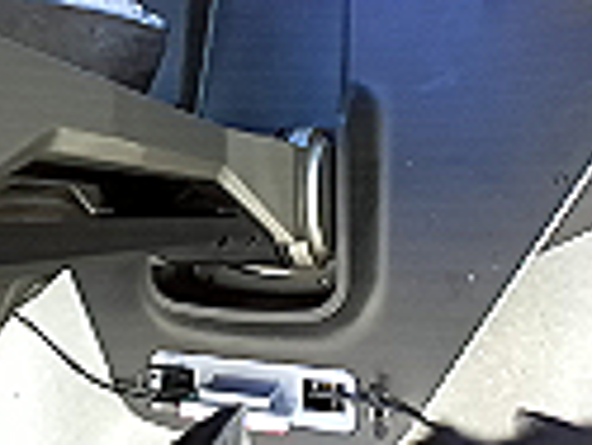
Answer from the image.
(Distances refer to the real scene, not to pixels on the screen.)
Can you estimate how far the spot at pixel (82, 153) is from the spot at pixel (262, 376)? Reply in plain English.
=> Measured in 3D, the distance from the spot at pixel (262, 376) to the spot at pixel (82, 153) is 285 millimeters.
How much distance separates the camera from the spot at pixel (589, 376)? Reply in plain English.
=> Measured from the camera, the spot at pixel (589, 376) is 578 millimeters away.
Depth to the spot at pixel (2, 111), please. Reply in plain English.
=> The image puts the spot at pixel (2, 111) at a depth of 135 millimeters.
Guess how far the spot at pixel (281, 347) is from the lens. Reply in plain English.
=> In this image, the depth of the spot at pixel (281, 347) is roughly 392 millimeters.
Tell me the distance between the spot at pixel (2, 111) and the spot at pixel (589, 376). Reply in plain English.
=> The vector from the spot at pixel (2, 111) to the spot at pixel (589, 376) has a length of 716 millimeters.
